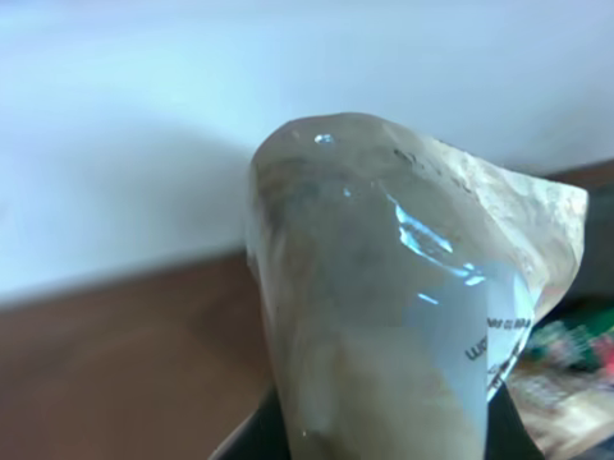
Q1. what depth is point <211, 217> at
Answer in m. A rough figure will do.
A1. Approximately 0.58 m

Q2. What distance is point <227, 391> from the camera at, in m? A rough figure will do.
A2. Approximately 0.53 m

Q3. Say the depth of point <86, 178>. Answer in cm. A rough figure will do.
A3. Approximately 47 cm

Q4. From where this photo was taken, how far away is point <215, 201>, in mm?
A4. Approximately 551 mm

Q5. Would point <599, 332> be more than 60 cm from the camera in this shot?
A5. Nope

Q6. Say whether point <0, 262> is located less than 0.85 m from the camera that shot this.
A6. Yep

